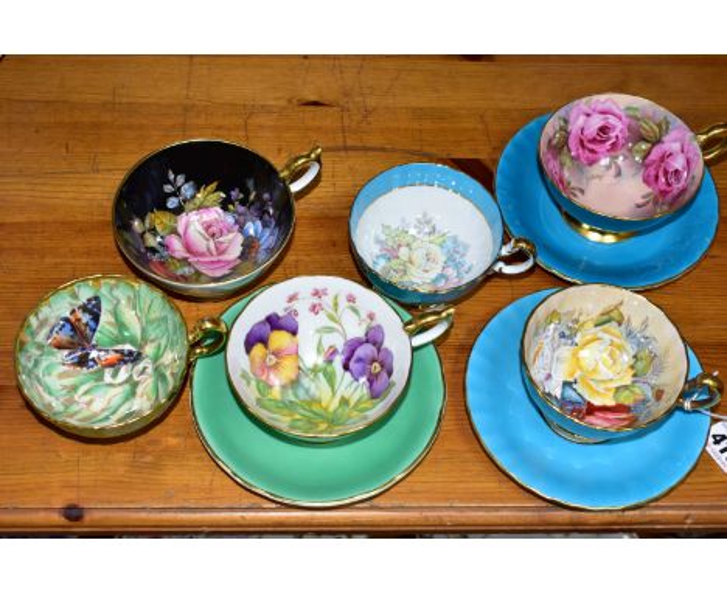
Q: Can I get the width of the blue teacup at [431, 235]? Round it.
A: 8 centimeters
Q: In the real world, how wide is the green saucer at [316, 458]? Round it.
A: 12 centimeters
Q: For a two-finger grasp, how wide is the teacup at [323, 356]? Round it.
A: 9 centimeters
